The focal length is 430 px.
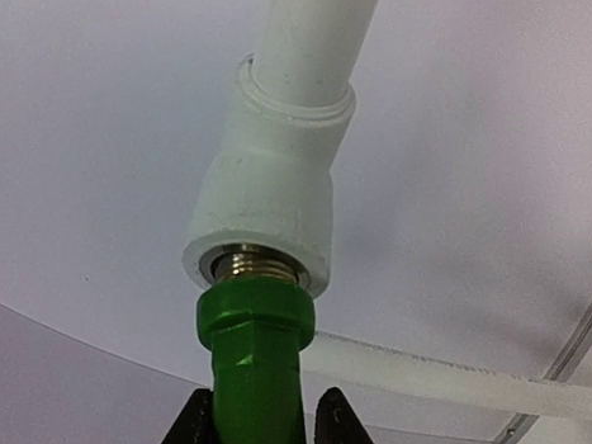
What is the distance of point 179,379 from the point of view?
503 millimetres

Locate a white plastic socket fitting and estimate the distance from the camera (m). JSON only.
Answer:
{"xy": [264, 187], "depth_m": 0.101}

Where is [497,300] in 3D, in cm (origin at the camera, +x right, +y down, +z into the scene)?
(22.4, 8.9, 44.2)

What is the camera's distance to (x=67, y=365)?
0.454 metres

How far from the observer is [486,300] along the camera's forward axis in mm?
443

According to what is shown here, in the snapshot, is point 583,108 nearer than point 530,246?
Yes

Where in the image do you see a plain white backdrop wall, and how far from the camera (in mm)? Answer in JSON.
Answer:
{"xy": [42, 116], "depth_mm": 389}

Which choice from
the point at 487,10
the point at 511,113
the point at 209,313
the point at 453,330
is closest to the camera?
the point at 209,313

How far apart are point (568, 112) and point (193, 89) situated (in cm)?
36.6

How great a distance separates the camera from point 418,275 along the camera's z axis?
1.423 ft

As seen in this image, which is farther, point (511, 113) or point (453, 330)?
point (453, 330)

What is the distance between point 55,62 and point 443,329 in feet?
1.646

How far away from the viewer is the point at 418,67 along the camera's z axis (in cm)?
35.5

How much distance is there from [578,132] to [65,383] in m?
0.619

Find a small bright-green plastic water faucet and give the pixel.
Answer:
(256, 376)

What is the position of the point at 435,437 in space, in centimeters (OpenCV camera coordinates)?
(19.1, 29.5, 52.3)

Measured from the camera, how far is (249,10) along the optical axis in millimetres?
343

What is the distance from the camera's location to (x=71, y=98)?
381mm

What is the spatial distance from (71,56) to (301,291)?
392 mm

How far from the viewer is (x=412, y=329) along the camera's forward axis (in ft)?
1.510
